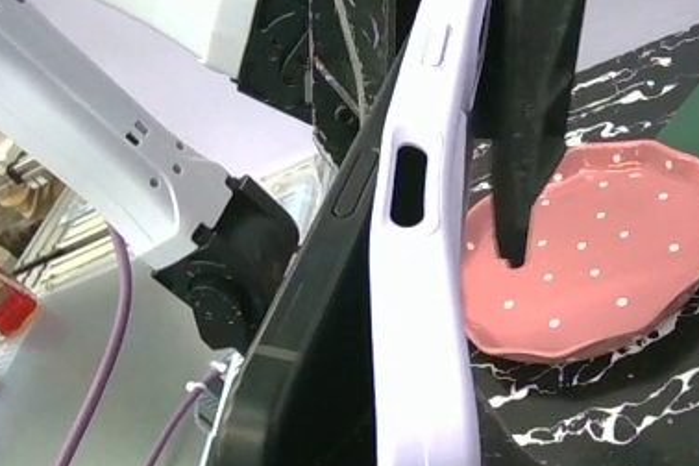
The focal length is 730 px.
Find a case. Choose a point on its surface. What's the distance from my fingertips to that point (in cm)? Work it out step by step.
Where the fingertips would meet: at (429, 396), depth ≈ 14.9 cm
Case: at (428, 257), depth ≈ 9.7 cm
Ahead = object depth - fingertip depth = 9.7 - 14.9 = -5.2 cm
Right of the fingertips ≈ 0.0 cm
Down from the fingertips ≈ -2.5 cm
Total distance = √(ahead² + right² + down²) = √((-5.2)² + 0.0² + (-2.5)²) = 5.8 cm
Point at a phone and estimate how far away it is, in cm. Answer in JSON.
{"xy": [302, 350], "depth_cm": 9.3}
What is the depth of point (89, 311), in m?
0.786
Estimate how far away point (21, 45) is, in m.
0.370
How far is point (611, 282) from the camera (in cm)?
46.0
